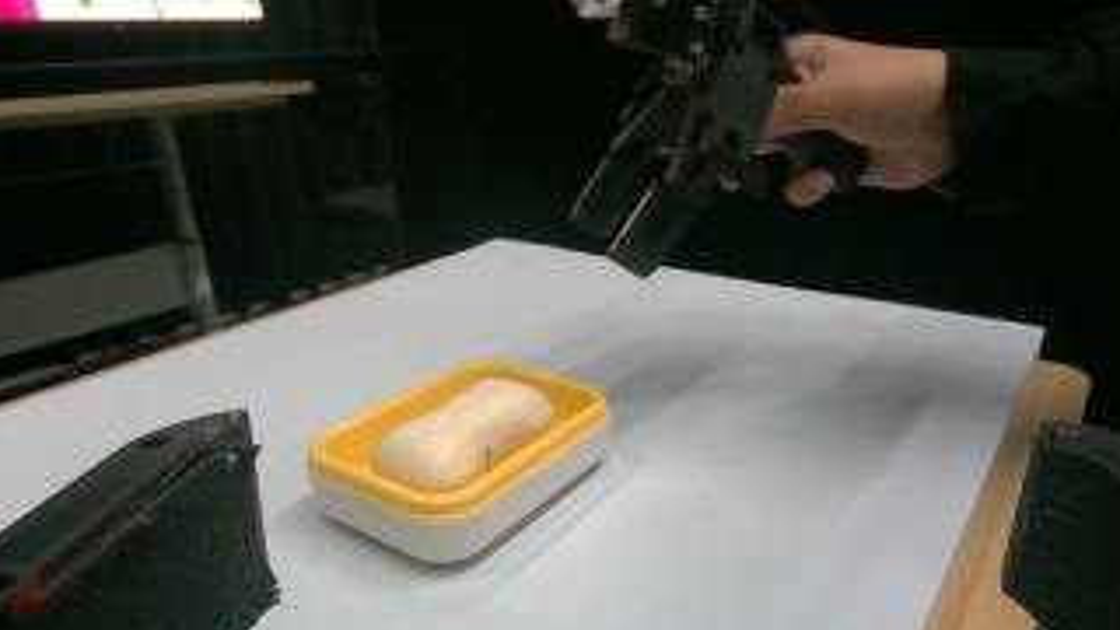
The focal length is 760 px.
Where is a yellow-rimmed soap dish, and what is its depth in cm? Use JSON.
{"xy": [442, 526], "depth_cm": 29.8}
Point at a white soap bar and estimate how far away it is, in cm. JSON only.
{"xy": [435, 453], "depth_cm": 32.0}
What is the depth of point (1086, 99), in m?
0.351
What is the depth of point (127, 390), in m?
0.485
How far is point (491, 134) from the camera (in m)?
1.136
